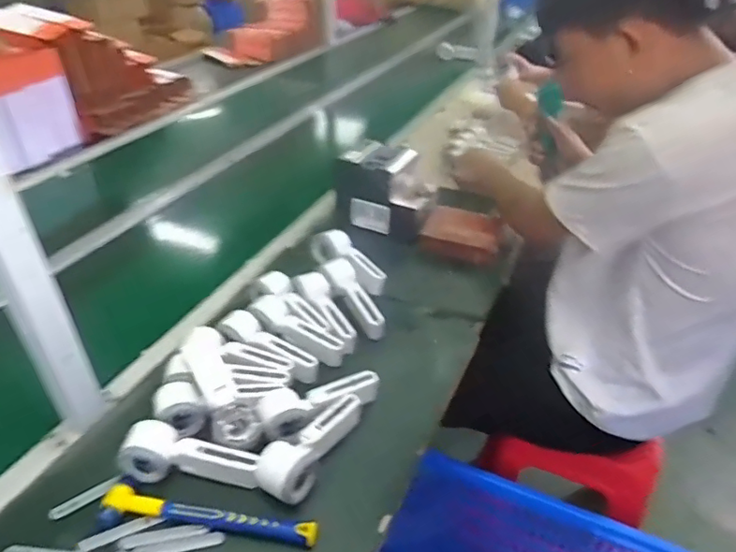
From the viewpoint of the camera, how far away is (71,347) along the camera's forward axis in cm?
64.5

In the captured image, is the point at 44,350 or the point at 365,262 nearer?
the point at 44,350

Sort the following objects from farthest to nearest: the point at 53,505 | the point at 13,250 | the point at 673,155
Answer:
the point at 673,155 → the point at 53,505 → the point at 13,250

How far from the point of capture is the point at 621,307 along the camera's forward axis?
90.6 cm

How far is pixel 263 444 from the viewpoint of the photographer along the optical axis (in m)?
0.661

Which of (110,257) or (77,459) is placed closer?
(77,459)

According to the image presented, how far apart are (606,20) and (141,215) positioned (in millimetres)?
943

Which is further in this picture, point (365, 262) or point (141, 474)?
point (365, 262)

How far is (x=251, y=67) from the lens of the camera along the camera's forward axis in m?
2.279

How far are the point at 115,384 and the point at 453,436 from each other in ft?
3.251

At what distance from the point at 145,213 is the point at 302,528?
84.5cm

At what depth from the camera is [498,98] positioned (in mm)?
1676

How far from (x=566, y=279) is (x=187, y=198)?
1.854 metres

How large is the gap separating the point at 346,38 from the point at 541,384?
1.880 metres

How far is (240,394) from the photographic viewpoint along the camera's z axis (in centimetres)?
70.6

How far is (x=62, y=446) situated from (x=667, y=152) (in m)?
0.858

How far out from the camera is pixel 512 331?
1.047 m

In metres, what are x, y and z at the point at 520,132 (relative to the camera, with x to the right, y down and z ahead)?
(0.433, -0.408, 1.598)

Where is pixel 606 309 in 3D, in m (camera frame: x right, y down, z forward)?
(0.395, 0.056, 0.923)

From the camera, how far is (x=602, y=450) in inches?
39.73

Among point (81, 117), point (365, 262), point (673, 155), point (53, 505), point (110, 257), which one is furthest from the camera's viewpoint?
point (110, 257)

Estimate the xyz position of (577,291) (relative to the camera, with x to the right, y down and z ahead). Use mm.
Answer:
(358, 27, 953)

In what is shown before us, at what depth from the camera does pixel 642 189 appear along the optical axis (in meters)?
0.783
